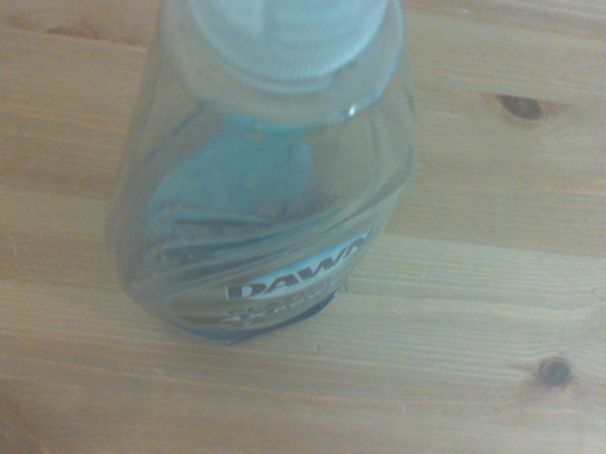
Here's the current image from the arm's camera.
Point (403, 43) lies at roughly 34.2 cm from the camera.
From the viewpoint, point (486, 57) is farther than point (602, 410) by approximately 4.6 cm.
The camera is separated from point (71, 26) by 33.0 cm.
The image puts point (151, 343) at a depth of 29.2 cm.
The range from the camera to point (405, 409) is 29.5 cm.
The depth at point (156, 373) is 28.9 cm.
